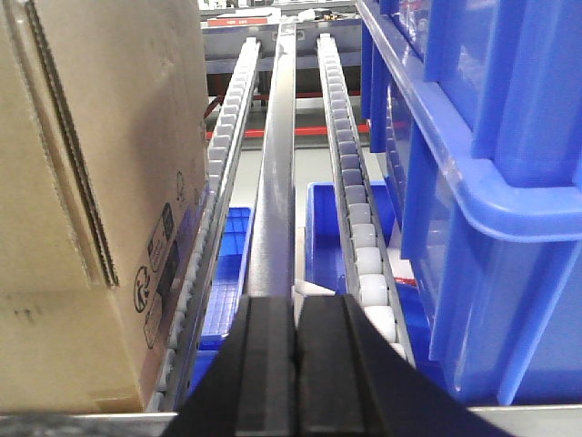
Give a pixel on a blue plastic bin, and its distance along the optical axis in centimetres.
(491, 183), 18.7 cm
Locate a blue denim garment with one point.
no blue denim garment visible
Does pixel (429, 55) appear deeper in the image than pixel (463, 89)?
yep
